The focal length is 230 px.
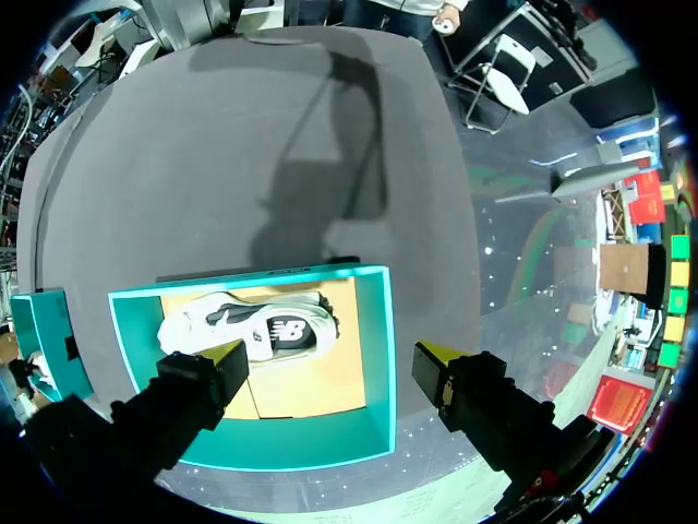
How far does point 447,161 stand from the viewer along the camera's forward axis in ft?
1.39

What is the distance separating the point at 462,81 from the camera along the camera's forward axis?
1.28 metres

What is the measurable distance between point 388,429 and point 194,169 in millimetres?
538

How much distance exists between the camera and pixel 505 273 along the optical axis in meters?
1.41

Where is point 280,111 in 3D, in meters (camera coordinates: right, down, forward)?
(-0.113, -0.281, 0.360)

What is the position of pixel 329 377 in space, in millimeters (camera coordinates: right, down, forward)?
(-20, 209, 380)

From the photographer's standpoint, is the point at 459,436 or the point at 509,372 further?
the point at 509,372

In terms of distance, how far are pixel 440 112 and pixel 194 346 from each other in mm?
658

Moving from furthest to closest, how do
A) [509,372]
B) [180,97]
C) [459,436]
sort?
[509,372]
[459,436]
[180,97]

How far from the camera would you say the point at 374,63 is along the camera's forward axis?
0.39 m

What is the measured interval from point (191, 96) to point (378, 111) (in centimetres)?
40.7

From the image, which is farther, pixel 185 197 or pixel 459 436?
pixel 459 436

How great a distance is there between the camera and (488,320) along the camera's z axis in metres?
1.38

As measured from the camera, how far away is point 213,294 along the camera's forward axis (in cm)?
32.0

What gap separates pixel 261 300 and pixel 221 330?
0.10 meters

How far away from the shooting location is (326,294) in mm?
378

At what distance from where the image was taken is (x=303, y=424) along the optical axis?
34.8 centimetres

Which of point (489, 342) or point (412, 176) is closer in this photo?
point (412, 176)

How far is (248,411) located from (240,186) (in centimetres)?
41.5

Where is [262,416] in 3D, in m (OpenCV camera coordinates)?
(-0.152, 0.300, 0.354)

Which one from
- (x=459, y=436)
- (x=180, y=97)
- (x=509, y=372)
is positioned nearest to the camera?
(x=180, y=97)

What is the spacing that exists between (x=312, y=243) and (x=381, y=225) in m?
0.12

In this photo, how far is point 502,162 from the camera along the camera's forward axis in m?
1.39
